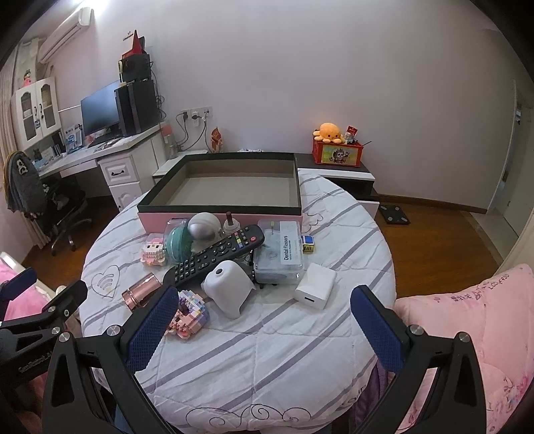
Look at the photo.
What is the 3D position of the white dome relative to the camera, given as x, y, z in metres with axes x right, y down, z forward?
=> -0.037, 0.064, 0.215
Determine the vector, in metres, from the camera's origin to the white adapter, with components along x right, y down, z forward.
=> 0.062, 0.068, 0.233
